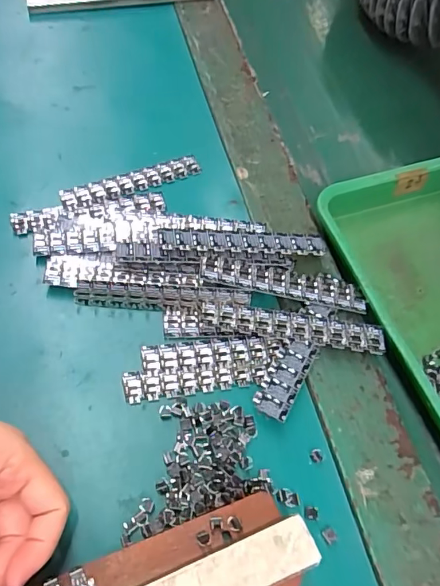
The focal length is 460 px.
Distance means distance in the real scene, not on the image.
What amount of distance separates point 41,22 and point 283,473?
438 mm

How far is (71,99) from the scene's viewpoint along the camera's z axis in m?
0.377

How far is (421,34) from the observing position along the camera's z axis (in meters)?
0.441

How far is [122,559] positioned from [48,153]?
0.285 m

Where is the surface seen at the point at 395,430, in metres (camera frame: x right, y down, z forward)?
(0.098, 0.080, 0.281)

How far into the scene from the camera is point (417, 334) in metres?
0.320

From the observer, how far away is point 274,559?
202 mm

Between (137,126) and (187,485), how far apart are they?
27.1cm

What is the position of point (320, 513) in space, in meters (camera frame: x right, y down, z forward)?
(0.051, 0.117, 0.249)

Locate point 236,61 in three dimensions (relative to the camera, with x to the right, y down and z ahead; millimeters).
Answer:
(11, -205, 423)

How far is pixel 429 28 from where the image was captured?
0.432 metres

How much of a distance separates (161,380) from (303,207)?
0.558 feet

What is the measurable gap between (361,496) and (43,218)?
0.854 feet

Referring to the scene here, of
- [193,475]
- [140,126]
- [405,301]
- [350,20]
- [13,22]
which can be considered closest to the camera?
[193,475]

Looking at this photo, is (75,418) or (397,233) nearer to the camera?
(75,418)

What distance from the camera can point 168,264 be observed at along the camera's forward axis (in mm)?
291

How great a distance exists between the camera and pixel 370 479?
0.862 feet

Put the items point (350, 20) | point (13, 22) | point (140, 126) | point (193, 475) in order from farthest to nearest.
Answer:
point (350, 20) > point (13, 22) > point (140, 126) > point (193, 475)

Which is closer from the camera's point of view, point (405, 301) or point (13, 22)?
point (405, 301)

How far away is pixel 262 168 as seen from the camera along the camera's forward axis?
366mm

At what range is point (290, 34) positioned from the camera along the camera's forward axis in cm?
52.8

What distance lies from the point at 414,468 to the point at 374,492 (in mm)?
28

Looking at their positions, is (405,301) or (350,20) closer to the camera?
(405,301)
